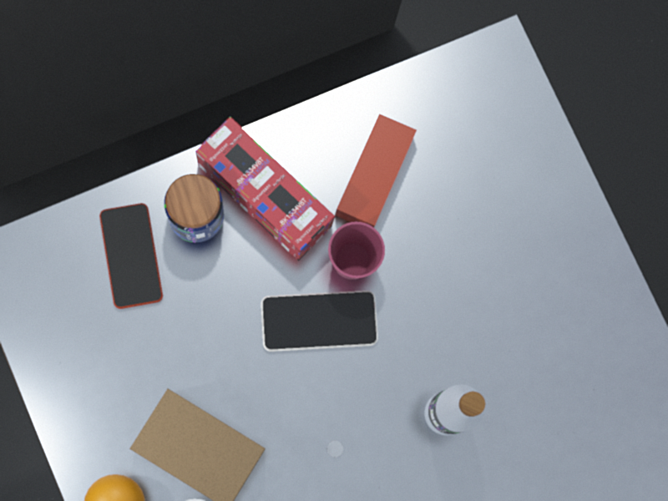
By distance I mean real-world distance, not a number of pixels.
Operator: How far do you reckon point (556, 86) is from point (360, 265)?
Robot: 104cm
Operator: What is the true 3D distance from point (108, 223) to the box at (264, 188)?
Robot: 23cm
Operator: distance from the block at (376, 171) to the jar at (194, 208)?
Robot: 27cm
